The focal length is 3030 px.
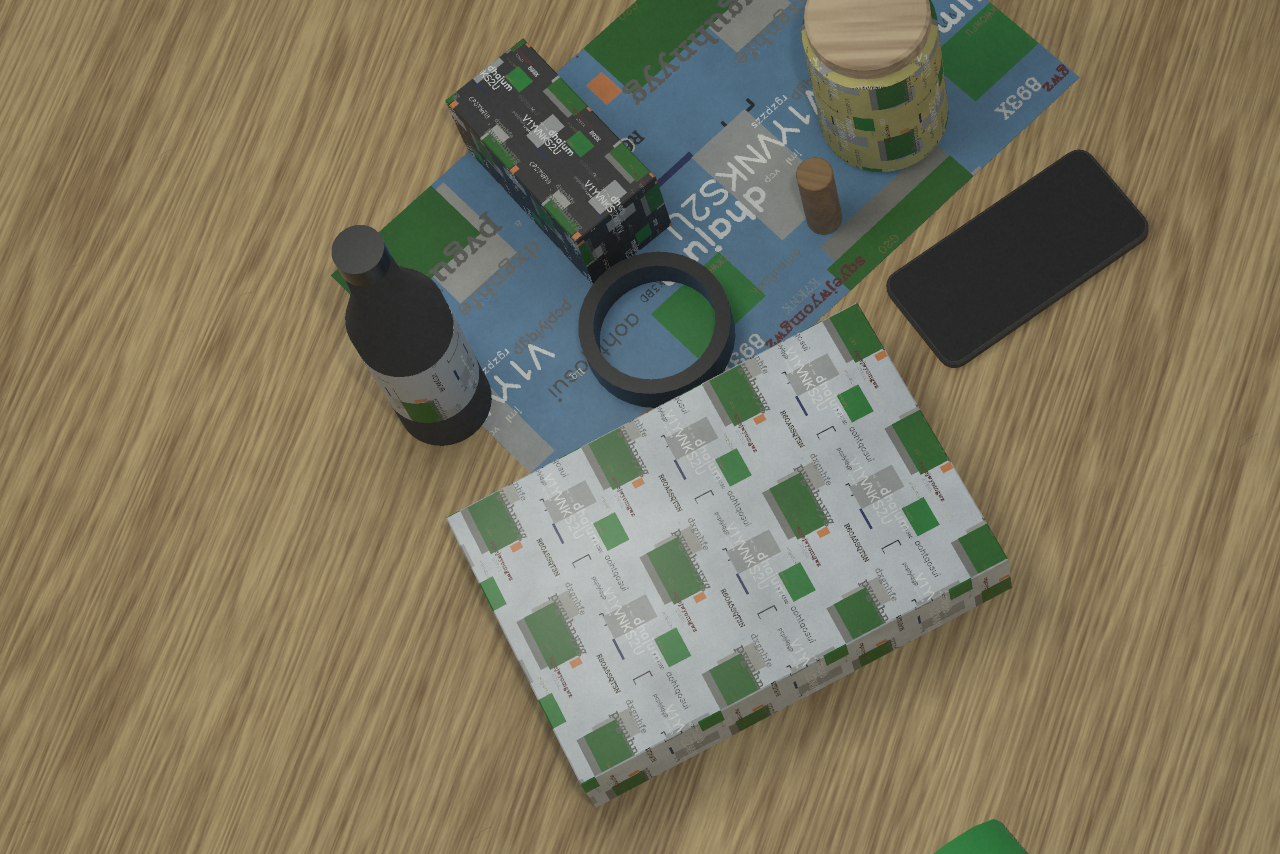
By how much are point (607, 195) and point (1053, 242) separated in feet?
0.905

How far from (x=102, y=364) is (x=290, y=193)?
0.164 metres

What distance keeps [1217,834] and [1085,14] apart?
535 millimetres

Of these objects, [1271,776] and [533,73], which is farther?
[533,73]

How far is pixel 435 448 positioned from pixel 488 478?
1.59 inches

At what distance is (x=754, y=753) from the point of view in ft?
5.856

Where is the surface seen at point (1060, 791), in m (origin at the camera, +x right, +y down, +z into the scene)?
(0.243, 0.210, 1.749)

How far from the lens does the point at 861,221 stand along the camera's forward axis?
1.897m

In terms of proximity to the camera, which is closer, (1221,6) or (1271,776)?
(1271,776)

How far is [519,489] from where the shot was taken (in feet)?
5.934

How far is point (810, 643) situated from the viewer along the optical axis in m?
1.747

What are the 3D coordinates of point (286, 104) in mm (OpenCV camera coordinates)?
(-232, -212, 1990)

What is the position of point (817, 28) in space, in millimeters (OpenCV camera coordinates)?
(105, -236, 1793)

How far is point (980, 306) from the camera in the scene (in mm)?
1856

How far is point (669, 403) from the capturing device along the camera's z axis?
1814 mm

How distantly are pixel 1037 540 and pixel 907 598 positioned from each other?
105mm

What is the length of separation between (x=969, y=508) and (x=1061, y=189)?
236mm

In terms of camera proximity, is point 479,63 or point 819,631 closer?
point 819,631

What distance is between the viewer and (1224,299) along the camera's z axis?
6.045ft

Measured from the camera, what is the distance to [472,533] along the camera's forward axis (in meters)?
1.803

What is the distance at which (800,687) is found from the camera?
1.772 metres
